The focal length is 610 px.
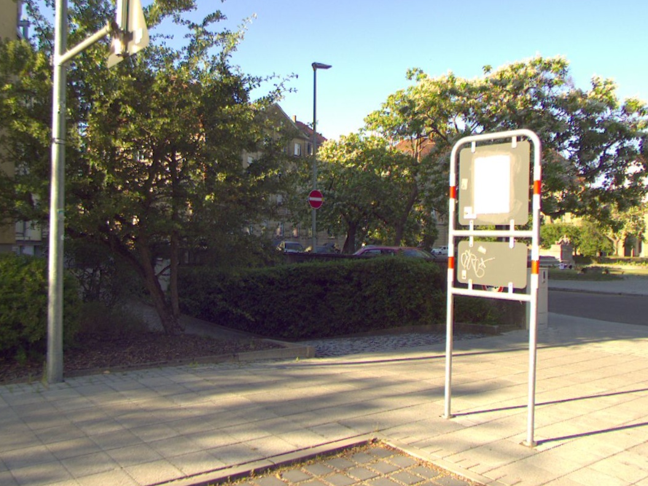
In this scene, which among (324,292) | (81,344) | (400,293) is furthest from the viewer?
(324,292)

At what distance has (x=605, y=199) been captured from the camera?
32.3 meters

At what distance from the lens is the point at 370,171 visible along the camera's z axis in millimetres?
40032

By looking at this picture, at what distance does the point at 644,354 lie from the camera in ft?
28.1

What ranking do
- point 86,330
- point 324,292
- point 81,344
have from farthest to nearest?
point 324,292, point 86,330, point 81,344

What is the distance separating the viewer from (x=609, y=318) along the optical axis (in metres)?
12.6

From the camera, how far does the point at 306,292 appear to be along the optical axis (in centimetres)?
1378

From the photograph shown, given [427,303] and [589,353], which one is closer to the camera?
[589,353]

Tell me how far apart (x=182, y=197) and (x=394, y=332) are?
501cm

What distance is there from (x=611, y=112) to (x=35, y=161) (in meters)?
26.9

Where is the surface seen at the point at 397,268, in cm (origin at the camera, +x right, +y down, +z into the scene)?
(132, 46, 1160)

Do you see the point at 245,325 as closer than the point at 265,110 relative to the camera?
No

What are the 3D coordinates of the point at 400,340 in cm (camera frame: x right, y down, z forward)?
(107, 133, 891)

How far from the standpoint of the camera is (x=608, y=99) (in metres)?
26.7

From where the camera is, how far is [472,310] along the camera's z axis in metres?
10.9

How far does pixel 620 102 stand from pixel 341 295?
2154 cm

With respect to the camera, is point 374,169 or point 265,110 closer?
point 265,110

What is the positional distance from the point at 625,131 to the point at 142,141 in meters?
27.5

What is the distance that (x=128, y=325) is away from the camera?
836 cm

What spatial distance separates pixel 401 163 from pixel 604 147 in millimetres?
11539

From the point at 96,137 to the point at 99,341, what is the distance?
230 cm

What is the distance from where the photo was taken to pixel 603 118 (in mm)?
29223

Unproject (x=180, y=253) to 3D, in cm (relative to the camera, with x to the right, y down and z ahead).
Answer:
(-205, 14, 852)
